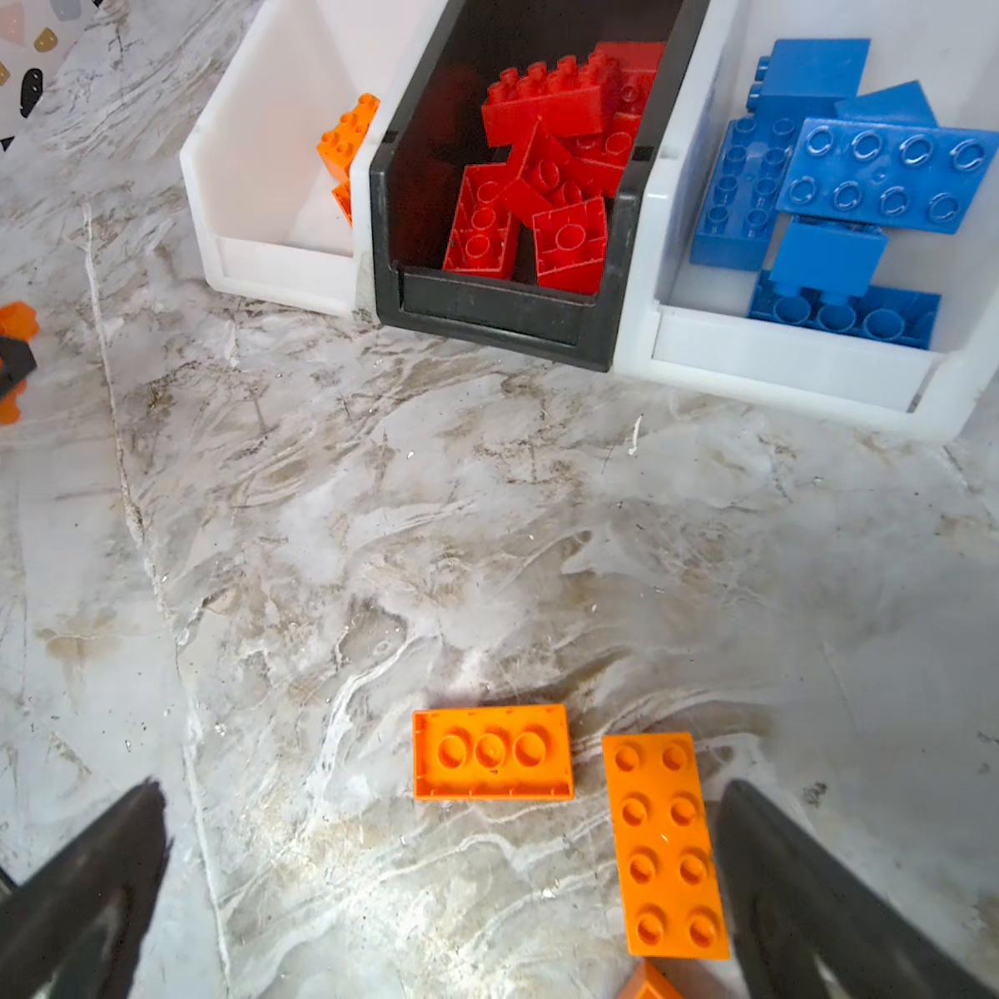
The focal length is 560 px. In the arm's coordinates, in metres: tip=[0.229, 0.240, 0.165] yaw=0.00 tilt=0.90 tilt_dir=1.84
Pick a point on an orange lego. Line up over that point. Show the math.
Orange lego: pixel (489, 754)
Going straight down, the gripper lands at: (551, 770)
Gap right in the image ≈ -0.024 m
Gap up in the image ≈ 0.005 m
Image right, in the arm's axes = (cos(yaw), sin(yaw)) = (cos(0.00), sin(0.00)) = (1.000, 0.000)
Image up, in the arm's axes = (-sin(yaw), cos(yaw)) = (0.000, 1.000)
Move = gap right × image right + gap up × image up = -0.024 × (1.000, 0.000) + 0.005 × (0.000, 1.000) = (-0.024, 0.005) m
Target = tip + move = (0.229, 0.240) + (-0.024, 0.005) = (0.205, 0.245) m
Distance to move = √((-0.024)² + 0.005²) = 0.025 m
Lined up to begin with (within 0.02 m)? 0.025 ≥ 0.02, so no
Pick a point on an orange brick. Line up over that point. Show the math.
Orange brick: pixel (340, 143)
Going straight down, the gripper lands at: (551, 770)
Gap right in the image ≈ -0.098 m
Gap up in the image ≈ 0.328 m
Image right, in the arm's axes = (cos(yaw), sin(yaw)) = (cos(0.00), sin(0.00)) = (1.000, 0.000)
Image up, in the arm's axes = (-sin(yaw), cos(yaw)) = (0.000, 1.000)
Move = gap right × image right + gap up × image up = -0.098 × (1.000, 0.000) + 0.328 × (0.000, 1.000) = (-0.098, 0.328) m
Target = tip + move = (0.229, 0.240) + (-0.098, 0.328) = (0.131, 0.568) m
Distance to move = √((-0.098)² + 0.328²) = 0.342 m
Lined up to begin with (within 0.02 m)? 0.342 ≥ 0.02, so no
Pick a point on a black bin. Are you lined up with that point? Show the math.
Black bin: pixel (489, 36)
Going straight down, the gripper lands at: (551, 770)
Gap right in the image ≈ 0.003 m
Gap up in the image ≈ 0.328 m
Image right, in the arm's axes = (cos(yaw), sin(yaw)) = (cos(0.00), sin(0.00)) = (1.000, 0.000)
Image up, in the arm's axes = (-sin(yaw), cos(yaw)) = (0.000, 1.000)
Move = gap right × image right + gap up × image up = 0.003 × (1.000, 0.000) + 0.328 × (0.000, 1.000) = (0.003, 0.328) m
Target = tip + move = (0.229, 0.240) + (0.003, 0.328) = (0.232, 0.568) m
Distance to move = √(0.003² + 0.328²) = 0.328 m
Lined up (within 0.02 m)? 0.328 ≥ 0.02, so no
